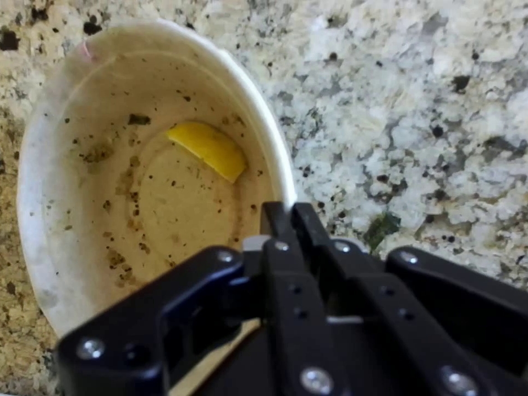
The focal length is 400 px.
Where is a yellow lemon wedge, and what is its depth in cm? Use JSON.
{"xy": [205, 142], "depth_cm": 25.6}
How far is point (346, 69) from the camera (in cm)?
24.7
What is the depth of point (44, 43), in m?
0.311
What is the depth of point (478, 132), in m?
0.231
